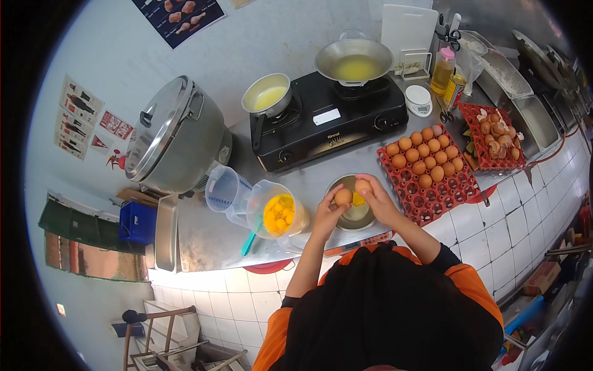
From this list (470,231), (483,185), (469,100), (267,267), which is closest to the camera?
(483,185)

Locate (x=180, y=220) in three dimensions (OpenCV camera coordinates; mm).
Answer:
(-733, 199, 830)

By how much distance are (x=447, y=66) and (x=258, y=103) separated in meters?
0.765

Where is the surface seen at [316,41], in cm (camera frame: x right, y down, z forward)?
(0.9, -70.3, 74.5)

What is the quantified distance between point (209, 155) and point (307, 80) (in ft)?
1.646

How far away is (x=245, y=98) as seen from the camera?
639 millimetres

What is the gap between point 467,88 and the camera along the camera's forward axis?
1.900 feet

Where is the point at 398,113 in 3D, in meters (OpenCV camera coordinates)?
(0.295, -0.249, 0.590)

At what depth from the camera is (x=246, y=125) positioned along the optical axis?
0.842 meters

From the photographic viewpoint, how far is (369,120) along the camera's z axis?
61.5cm

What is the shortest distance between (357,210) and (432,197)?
263mm

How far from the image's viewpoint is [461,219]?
1156mm

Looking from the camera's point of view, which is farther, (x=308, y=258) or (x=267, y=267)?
(x=267, y=267)

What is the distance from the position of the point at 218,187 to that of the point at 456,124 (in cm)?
99.4

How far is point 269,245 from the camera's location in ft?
2.105

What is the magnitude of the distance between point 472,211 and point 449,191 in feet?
3.551

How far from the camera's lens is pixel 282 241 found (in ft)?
1.529

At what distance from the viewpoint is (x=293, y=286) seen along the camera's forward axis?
41.9 cm

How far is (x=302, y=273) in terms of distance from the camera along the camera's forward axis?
0.421m

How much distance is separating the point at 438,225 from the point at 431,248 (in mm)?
1077

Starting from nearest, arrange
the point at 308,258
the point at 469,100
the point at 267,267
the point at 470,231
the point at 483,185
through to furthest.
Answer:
the point at 308,258, the point at 483,185, the point at 469,100, the point at 267,267, the point at 470,231
